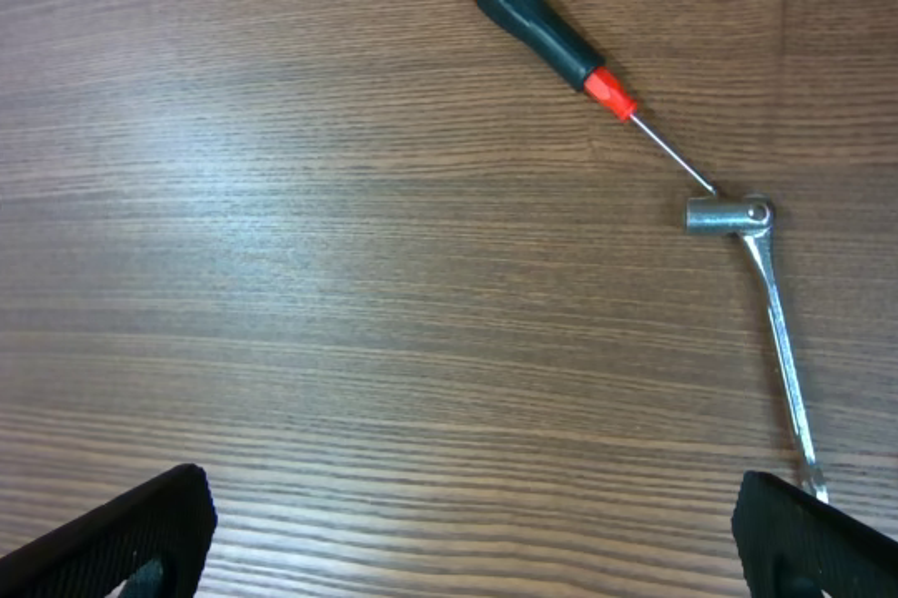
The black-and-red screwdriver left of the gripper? no
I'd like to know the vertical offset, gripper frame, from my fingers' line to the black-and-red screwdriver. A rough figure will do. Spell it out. three inches up
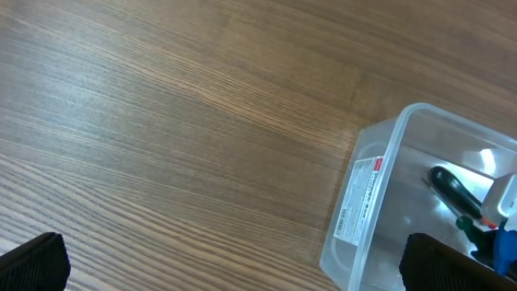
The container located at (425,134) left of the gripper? no
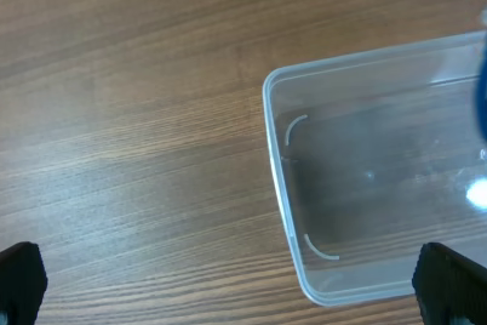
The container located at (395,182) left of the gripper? no
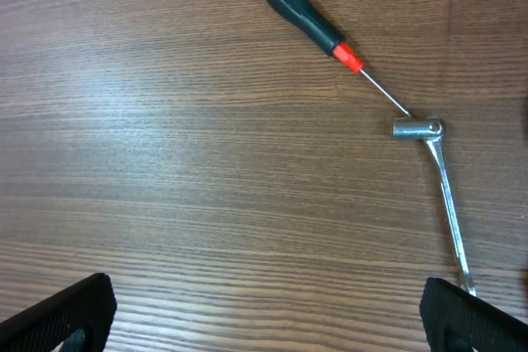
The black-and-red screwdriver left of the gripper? no
